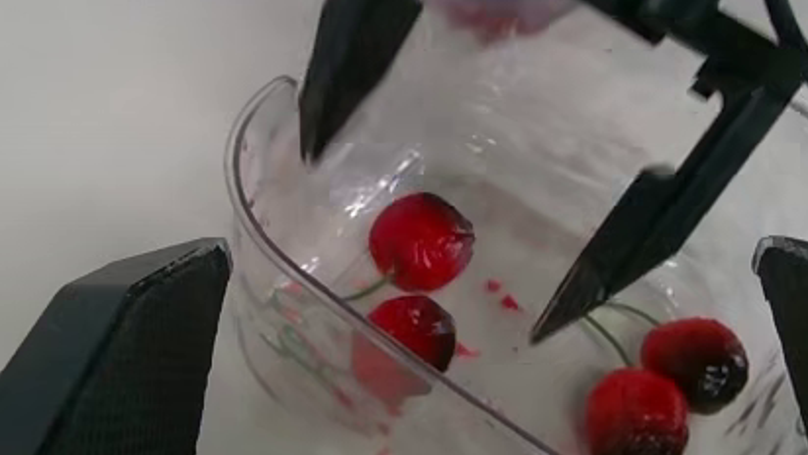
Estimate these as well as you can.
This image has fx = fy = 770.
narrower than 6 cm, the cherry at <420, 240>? Yes
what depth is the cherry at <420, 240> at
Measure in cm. 24.3
